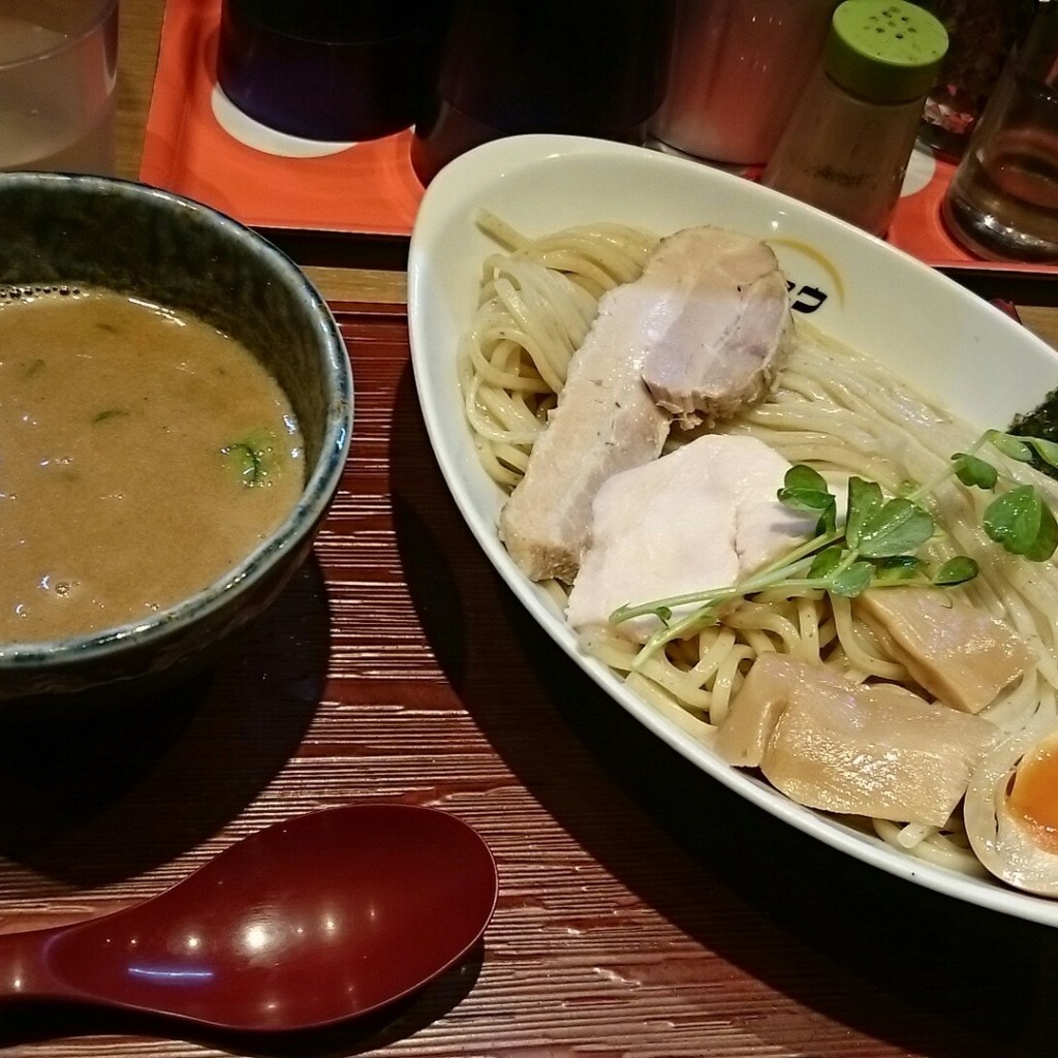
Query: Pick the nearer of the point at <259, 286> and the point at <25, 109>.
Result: the point at <259, 286>
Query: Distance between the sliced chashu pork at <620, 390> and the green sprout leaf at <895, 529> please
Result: ~87 millimeters
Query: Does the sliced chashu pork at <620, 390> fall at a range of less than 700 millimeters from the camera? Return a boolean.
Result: true
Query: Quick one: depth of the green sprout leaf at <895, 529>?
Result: ~415 millimeters
